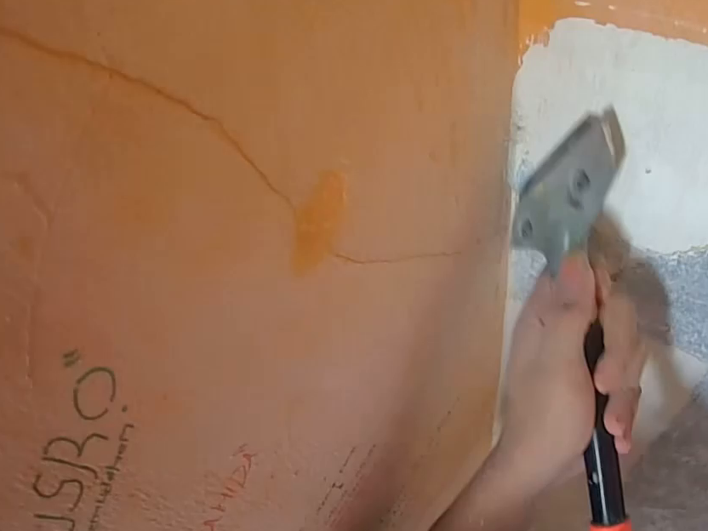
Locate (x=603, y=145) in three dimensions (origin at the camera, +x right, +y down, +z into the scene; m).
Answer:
(0.117, -0.056, 0.222)

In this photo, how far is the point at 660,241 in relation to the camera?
26.9cm

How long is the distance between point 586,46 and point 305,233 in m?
0.160

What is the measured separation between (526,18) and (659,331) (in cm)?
23.7

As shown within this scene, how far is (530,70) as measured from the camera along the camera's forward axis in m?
0.240

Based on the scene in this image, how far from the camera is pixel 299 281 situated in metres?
0.168

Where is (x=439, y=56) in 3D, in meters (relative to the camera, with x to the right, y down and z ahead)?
(0.030, -0.077, 0.182)

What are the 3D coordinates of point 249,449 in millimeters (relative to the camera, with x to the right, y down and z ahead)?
(-39, 67, 180)

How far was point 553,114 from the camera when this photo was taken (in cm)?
25.2

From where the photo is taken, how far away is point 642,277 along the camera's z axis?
29.7 centimetres

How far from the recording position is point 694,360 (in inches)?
12.74

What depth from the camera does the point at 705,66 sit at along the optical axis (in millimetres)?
178

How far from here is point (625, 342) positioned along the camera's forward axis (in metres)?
0.241

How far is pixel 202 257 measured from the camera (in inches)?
4.97
